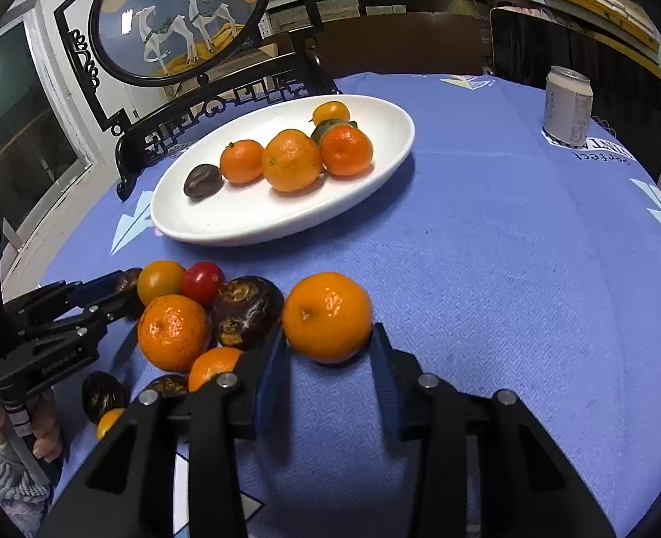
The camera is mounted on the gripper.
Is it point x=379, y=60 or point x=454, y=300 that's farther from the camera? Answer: Point x=379, y=60.
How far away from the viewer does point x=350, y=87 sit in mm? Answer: ~392 mm.
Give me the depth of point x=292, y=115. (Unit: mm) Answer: ~298 mm.
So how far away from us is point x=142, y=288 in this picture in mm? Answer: ~144 mm.
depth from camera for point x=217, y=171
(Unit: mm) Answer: ~230 mm.
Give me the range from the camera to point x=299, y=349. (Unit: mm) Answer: ~111 mm.
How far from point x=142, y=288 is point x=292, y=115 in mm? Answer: ~268 mm.
